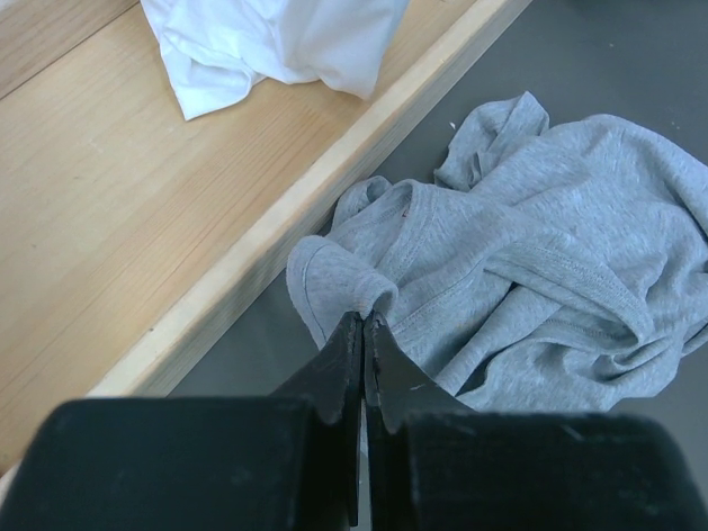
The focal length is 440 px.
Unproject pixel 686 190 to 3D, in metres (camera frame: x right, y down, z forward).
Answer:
(0.196, -0.044, 0.253)

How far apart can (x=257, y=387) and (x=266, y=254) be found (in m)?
0.080

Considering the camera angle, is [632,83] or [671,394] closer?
[671,394]

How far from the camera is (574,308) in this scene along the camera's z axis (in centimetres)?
22.8

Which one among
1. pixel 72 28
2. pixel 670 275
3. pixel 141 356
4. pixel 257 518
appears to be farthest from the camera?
pixel 72 28

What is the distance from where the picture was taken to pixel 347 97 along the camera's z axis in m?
0.316

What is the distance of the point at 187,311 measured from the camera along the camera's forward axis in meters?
0.214

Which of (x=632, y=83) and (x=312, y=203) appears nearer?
(x=312, y=203)

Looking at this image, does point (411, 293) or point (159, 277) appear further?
point (159, 277)

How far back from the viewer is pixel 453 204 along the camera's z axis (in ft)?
0.756

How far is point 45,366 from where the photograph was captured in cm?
24.5

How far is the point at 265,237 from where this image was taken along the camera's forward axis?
0.229 meters

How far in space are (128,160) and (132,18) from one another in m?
0.118

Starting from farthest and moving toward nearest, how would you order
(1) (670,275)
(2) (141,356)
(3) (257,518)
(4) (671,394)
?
1. (4) (671,394)
2. (1) (670,275)
3. (2) (141,356)
4. (3) (257,518)

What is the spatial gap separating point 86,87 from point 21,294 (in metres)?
0.147

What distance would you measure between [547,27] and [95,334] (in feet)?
1.329

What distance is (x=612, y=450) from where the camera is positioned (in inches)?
1.22

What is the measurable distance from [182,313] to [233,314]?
0.043m

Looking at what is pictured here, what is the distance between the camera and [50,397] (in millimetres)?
241

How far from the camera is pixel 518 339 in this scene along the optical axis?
0.230 metres

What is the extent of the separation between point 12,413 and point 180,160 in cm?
17.3

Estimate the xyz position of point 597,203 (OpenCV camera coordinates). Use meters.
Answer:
(0.138, -0.036, 0.246)

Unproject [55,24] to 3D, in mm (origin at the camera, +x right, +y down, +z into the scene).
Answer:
(-196, -159, 290)
